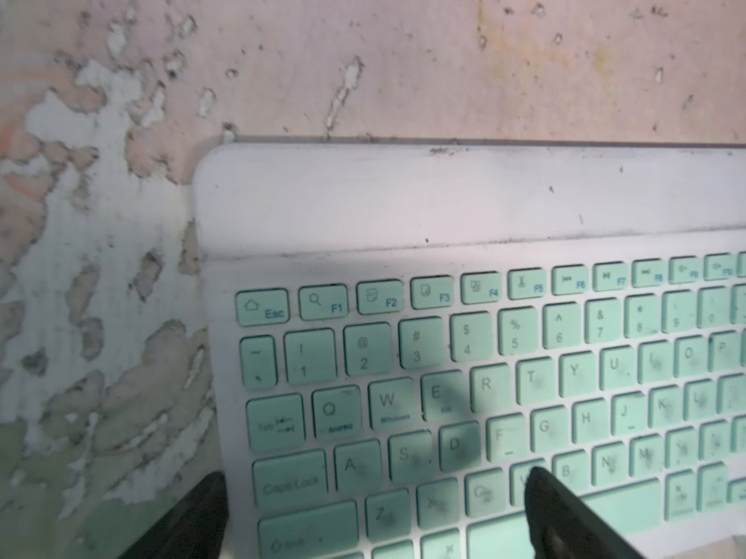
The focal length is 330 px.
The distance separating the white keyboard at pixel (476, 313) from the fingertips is 5.0 cm.
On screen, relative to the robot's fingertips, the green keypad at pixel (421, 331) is higher.
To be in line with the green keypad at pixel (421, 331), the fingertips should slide 1.2 cm right.
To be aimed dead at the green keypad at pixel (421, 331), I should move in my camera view up.
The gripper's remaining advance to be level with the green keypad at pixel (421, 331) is 1.8 cm.
